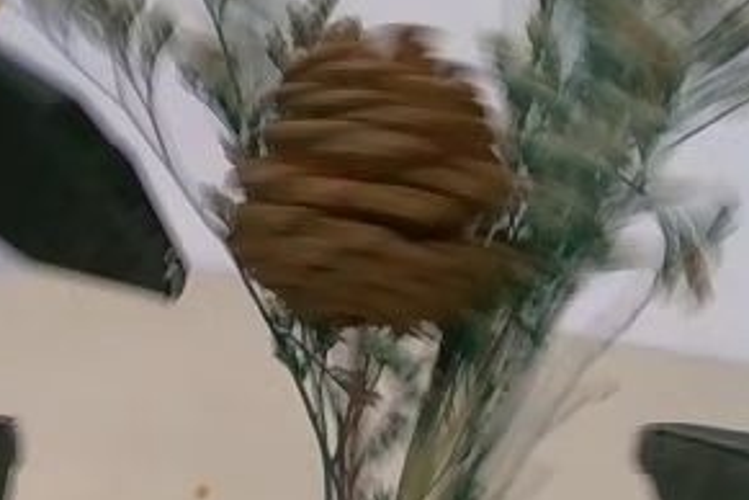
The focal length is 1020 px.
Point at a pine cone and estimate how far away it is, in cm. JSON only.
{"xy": [377, 189], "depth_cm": 11.4}
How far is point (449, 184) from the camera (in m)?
0.11
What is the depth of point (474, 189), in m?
0.11
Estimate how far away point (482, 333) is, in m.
0.13
